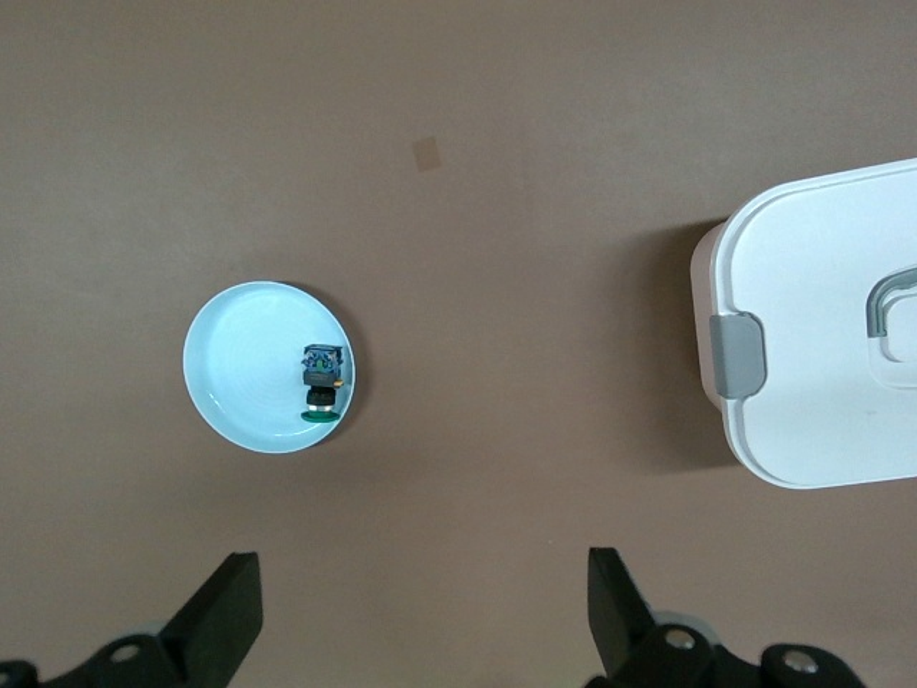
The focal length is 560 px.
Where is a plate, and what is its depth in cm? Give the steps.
Position in the image: (247, 340)
Edge pixels: (269, 283), (269, 452)
Apparent span = 452 − 283 = 169 px
True span ≈ 18.2 cm
Depth = focal length × true span / apparent span = 560 × 18.2 / 169 = 60.3 cm
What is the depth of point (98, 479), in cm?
63.7
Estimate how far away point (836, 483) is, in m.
0.427
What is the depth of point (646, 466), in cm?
59.3
